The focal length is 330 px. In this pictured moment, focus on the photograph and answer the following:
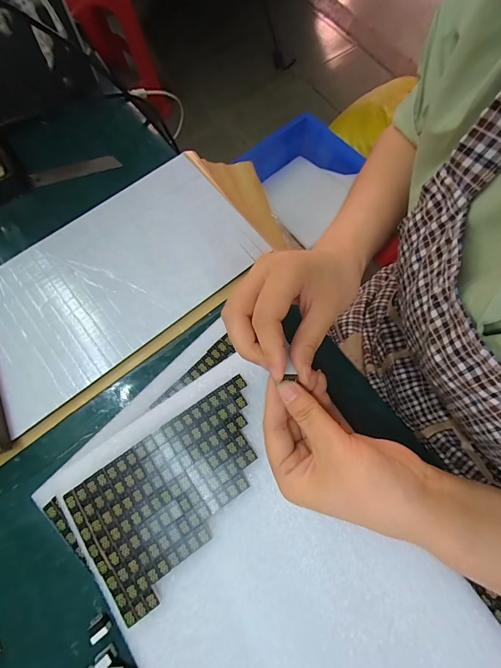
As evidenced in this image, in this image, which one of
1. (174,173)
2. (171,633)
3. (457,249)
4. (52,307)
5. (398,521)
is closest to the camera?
(398,521)

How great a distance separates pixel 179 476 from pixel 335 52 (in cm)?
185.9

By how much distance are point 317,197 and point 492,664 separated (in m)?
0.991

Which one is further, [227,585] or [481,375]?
[227,585]

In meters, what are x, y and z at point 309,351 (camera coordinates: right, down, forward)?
(0.038, 0.012, 0.211)

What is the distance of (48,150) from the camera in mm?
354

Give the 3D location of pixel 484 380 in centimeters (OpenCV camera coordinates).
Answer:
(13.2, 2.6, 18.4)

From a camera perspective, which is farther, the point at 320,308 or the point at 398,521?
the point at 320,308

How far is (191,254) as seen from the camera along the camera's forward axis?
1.055ft

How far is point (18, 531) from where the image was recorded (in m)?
0.256

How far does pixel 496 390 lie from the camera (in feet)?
0.586

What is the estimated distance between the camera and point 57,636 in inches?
9.43

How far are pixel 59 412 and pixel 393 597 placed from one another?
0.291 metres

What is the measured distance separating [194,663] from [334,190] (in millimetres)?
1046

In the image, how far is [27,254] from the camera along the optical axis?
319 millimetres

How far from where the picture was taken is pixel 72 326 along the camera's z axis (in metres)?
0.301

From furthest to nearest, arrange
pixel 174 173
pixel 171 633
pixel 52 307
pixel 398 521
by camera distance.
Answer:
pixel 174 173
pixel 52 307
pixel 171 633
pixel 398 521

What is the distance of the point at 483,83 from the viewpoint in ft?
0.623

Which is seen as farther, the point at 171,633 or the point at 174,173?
the point at 174,173

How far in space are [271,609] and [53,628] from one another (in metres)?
0.164

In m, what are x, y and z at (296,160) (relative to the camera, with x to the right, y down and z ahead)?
(0.150, -0.564, 1.055)

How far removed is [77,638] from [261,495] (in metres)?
0.170

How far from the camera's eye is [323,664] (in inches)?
8.32
